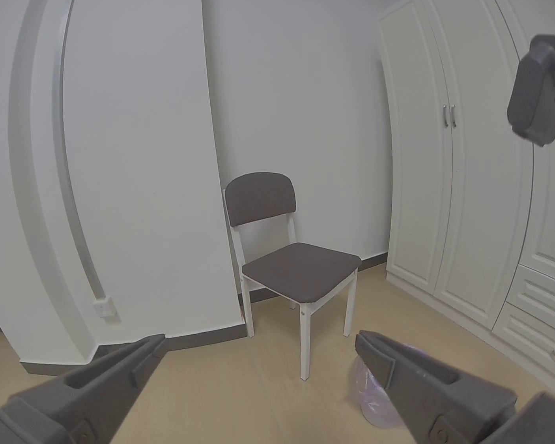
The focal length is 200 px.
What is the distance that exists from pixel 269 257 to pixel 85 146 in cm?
89.4

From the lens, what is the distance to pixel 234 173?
1.065 m

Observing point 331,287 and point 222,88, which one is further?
point 222,88

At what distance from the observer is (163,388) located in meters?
0.618

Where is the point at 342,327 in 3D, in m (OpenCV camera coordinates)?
(0.356, 0.552, 0.986)

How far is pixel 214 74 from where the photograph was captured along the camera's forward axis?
918 mm

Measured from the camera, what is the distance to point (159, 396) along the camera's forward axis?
0.578 m

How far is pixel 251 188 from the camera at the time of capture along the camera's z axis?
84.6 cm

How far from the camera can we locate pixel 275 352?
85.1 cm

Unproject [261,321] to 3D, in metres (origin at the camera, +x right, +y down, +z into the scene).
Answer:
(-0.085, 0.564, 1.078)

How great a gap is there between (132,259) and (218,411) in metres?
0.698

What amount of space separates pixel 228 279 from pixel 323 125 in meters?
1.036

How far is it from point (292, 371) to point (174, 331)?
58.5cm

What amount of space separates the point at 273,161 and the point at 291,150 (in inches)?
4.99

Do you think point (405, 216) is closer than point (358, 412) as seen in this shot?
No

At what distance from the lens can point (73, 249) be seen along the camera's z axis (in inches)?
23.36

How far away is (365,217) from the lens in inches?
56.90

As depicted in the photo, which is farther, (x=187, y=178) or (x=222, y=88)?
(x=222, y=88)

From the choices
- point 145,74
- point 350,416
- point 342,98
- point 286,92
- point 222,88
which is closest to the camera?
point 350,416

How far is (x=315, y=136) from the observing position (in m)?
1.186

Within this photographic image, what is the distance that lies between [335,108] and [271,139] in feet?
1.610

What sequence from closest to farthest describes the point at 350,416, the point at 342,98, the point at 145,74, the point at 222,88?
the point at 350,416
the point at 145,74
the point at 222,88
the point at 342,98

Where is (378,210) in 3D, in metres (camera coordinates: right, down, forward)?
(0.769, -0.096, 1.481)
